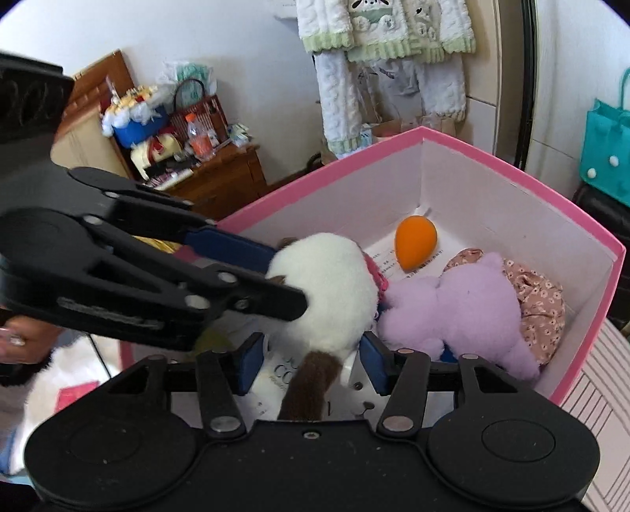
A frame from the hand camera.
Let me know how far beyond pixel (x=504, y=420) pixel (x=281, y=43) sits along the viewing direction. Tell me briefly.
Pixel (x=281, y=43) is 96.4 cm farther back.
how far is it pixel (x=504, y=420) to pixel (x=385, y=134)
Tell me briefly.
Roughly 106.3 cm.
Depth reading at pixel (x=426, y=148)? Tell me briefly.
Maybe 23.9 cm.
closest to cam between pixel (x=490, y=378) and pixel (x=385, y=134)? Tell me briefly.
It's pixel (x=490, y=378).
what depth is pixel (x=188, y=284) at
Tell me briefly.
Its depth is about 9.6 cm.
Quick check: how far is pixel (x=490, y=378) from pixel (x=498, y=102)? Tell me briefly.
About 111.7 cm apart.
